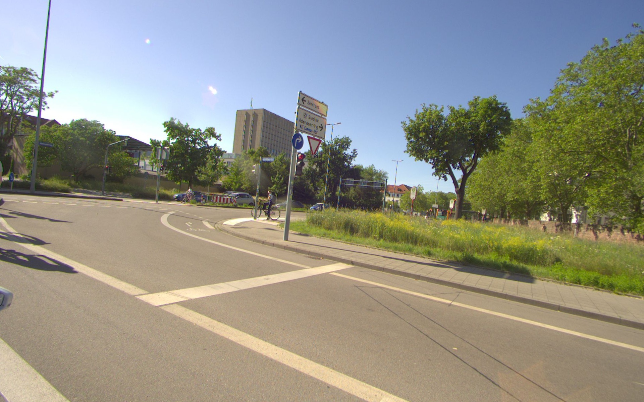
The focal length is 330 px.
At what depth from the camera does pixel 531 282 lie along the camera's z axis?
9304 millimetres

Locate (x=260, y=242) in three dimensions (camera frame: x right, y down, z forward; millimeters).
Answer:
(-2227, 1120, 11762)

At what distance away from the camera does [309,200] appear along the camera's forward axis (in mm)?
78809

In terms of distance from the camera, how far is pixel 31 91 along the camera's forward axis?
5151cm

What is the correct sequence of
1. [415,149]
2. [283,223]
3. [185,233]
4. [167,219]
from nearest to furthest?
[185,233]
[167,219]
[283,223]
[415,149]

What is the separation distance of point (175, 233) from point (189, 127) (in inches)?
1776

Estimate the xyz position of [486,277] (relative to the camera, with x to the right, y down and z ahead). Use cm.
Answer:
(455, 182, 923)

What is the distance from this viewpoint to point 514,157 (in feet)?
127

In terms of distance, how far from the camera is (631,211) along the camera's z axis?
30386 mm

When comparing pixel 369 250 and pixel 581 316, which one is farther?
pixel 369 250

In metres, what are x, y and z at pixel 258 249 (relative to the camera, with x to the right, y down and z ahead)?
(-2.05, 1.19, 10.50)

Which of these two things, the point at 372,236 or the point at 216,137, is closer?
the point at 372,236

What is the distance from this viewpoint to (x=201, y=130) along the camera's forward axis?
56.2m

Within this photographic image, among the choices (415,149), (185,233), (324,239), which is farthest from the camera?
(415,149)

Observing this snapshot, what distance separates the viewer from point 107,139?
3895 centimetres

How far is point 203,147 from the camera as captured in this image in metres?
55.5

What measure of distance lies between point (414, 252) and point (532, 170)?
34.1 meters

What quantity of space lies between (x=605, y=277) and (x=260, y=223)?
13948 millimetres

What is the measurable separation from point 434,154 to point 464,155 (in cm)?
217

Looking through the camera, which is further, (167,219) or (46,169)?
(46,169)

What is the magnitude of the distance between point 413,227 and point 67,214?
570 inches

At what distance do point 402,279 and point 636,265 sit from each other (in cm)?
817

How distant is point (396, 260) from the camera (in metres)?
10.5
